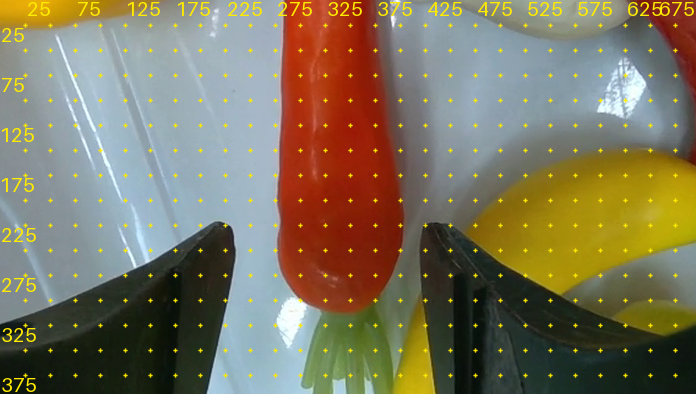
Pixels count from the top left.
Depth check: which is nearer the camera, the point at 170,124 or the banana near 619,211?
The closer one is the banana near 619,211.
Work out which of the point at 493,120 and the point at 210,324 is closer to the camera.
Closer: the point at 210,324
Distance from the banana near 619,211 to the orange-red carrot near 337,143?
Straight line: 0.080 metres.
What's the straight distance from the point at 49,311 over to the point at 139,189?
Roughly 0.128 metres in a straight line.
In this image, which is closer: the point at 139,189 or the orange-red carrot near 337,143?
Pretty sure it's the orange-red carrot near 337,143.
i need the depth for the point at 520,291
That's 0.092 metres.
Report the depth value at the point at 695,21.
The camera is 0.118 metres from the point at 695,21.
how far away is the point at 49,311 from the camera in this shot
Around 0.087 metres.
